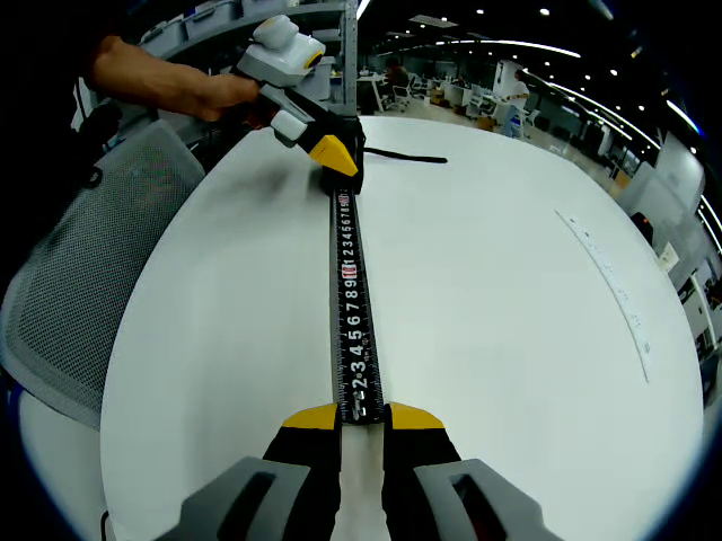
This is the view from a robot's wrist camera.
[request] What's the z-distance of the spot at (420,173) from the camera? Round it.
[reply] 30 centimeters.
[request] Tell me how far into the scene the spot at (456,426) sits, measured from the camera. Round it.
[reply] 12 centimeters.
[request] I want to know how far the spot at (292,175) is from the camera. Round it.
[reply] 29 centimeters.
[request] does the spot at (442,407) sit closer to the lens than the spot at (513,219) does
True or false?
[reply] True.
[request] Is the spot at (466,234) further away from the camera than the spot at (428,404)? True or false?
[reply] True.
